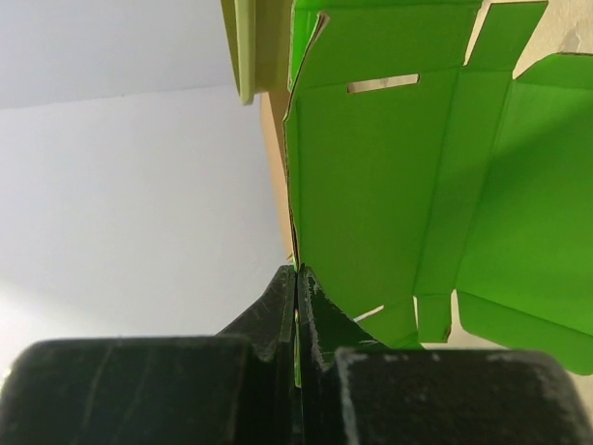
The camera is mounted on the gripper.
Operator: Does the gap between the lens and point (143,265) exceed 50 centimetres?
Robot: Yes.
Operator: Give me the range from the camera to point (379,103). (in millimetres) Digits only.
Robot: 136
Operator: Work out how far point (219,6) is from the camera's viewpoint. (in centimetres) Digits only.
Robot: 60.8
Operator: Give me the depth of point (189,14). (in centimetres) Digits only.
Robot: 61.3
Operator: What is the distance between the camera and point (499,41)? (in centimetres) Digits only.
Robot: 14.0
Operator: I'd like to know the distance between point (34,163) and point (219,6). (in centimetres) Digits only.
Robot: 47.0
